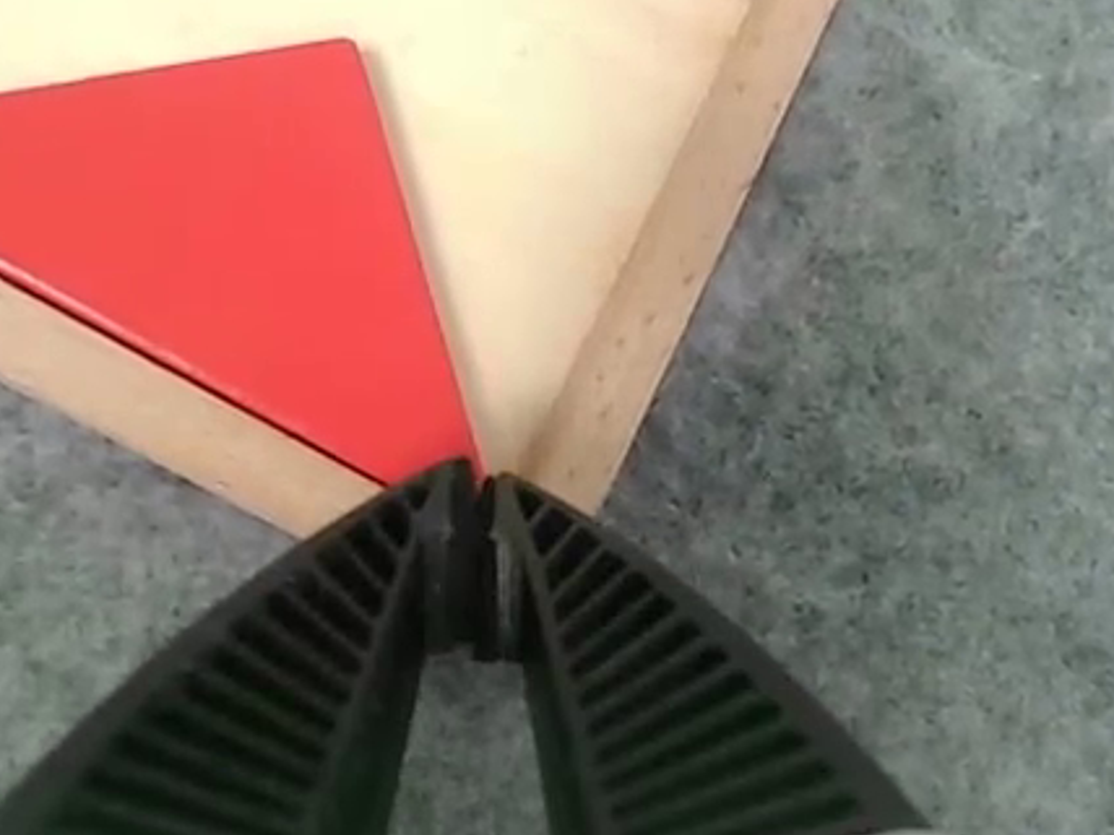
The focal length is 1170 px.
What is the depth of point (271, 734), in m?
0.09
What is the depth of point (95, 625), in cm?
14.1
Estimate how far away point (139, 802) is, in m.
0.08
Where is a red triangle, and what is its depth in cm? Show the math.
Location: (212, 212)
Edge pixels: (104, 329), (253, 55)
Size in pixels = sqrt((253 - 104)^2 + (329 - 55)^2) = 312 px
Actual size: about 4.1 cm
Distance = focal length * actual size / size in pixels = 1170 * 4.1 / 312 = 15.4 cm
